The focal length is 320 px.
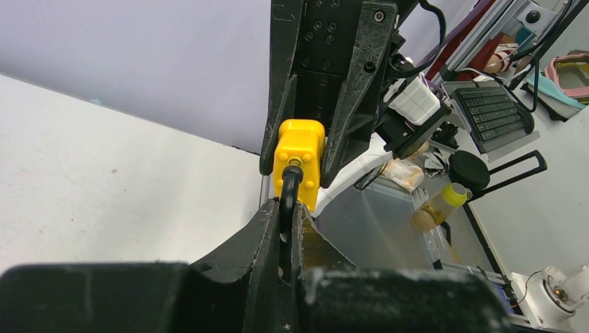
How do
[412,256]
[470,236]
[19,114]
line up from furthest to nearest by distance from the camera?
[470,236]
[412,256]
[19,114]

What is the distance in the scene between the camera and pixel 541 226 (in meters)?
2.015

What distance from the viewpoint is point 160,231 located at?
0.609 metres

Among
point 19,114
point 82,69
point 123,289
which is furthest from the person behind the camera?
point 82,69

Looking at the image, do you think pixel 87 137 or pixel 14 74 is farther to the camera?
pixel 14 74

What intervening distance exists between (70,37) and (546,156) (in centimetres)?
261.0

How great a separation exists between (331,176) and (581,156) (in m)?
2.447

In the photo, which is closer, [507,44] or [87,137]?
[507,44]

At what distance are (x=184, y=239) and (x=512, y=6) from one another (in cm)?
76.7

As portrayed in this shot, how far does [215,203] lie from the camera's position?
705mm

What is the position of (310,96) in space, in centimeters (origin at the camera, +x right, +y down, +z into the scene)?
(1.2, -5.2, 23.8)

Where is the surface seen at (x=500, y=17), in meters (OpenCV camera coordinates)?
(0.399, -0.287, 0.604)

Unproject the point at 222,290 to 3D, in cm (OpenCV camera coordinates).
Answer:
(-1.0, 1.7, 4.3)

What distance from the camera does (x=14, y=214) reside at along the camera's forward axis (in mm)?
526

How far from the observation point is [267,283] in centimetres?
8.6

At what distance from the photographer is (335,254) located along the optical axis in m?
0.084

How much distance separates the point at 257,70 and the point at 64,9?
1.358ft

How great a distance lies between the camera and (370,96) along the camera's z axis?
0.222 meters

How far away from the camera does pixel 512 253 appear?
7.021ft

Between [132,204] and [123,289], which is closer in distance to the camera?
[123,289]

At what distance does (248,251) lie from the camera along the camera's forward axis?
3.39 inches

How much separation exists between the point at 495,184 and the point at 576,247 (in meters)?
0.599

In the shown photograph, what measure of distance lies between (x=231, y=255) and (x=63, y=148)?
72.2 cm
